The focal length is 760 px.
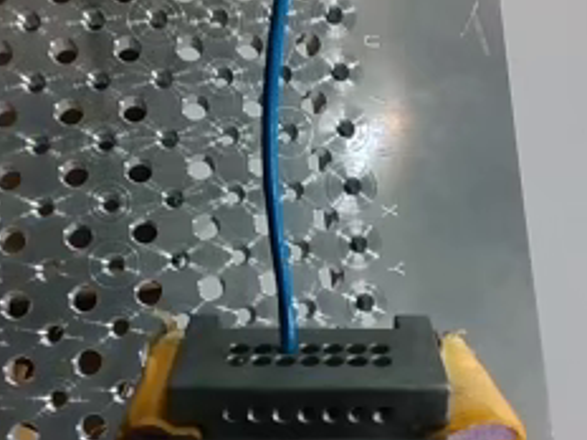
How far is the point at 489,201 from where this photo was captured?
0.267 m

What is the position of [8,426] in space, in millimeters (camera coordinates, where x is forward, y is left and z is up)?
(228, 86, -62)

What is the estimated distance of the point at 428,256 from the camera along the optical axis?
0.260m

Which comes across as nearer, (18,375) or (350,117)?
(18,375)

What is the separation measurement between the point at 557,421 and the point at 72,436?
6.48 inches

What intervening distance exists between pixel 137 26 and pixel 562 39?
0.155 m

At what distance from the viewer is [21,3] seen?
0.248 meters

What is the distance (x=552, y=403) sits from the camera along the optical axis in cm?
26.6

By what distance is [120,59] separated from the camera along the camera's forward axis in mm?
251

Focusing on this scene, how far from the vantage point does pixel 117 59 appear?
251 mm

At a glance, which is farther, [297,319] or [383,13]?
[383,13]

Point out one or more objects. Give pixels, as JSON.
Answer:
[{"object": "black connector", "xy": [309, 370]}, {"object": "blue cable", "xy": [274, 163]}]

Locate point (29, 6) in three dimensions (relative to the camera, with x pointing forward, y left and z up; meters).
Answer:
(0.248, 0.084, 0.068)

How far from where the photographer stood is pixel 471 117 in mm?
270

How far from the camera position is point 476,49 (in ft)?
0.901

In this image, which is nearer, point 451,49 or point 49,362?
point 49,362

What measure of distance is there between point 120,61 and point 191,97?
2.5 cm

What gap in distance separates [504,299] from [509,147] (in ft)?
0.176
